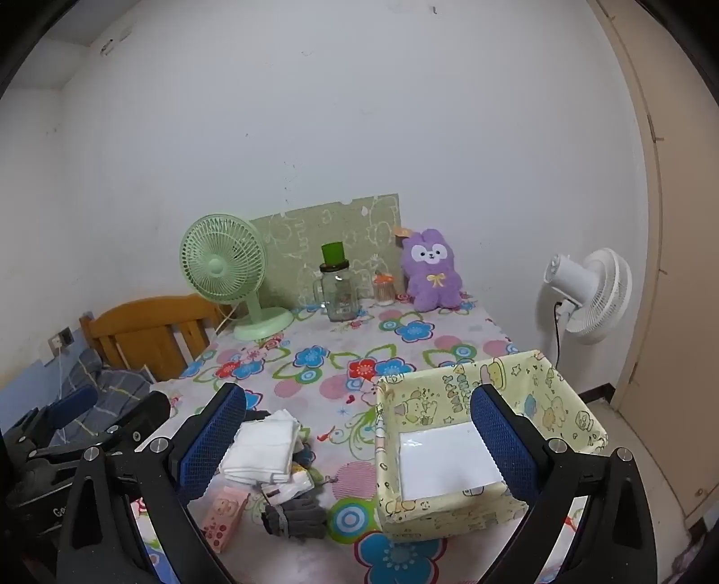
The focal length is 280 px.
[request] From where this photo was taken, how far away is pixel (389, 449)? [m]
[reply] 0.230 meters.
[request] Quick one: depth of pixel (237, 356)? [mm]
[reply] 596 millimeters.
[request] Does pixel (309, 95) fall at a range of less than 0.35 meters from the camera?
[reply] No.
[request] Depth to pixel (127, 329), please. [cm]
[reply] 86.2 centimeters.
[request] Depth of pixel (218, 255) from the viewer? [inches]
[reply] 21.1 inches.
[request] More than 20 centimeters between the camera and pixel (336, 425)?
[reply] Yes.
